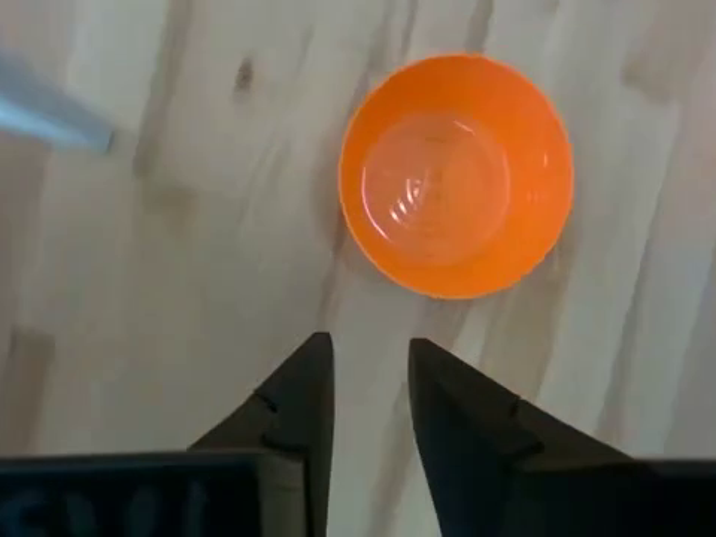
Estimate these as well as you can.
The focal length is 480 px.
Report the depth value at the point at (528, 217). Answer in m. Roughly 0.269 meters.
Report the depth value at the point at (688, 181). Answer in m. Roughly 0.307 meters.
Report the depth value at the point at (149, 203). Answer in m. Roughly 0.260 meters.
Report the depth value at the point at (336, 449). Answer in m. Roughly 0.285 meters.
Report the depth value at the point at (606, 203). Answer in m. Roughly 0.300 meters.
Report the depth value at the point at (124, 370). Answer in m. Roughly 0.264 meters.
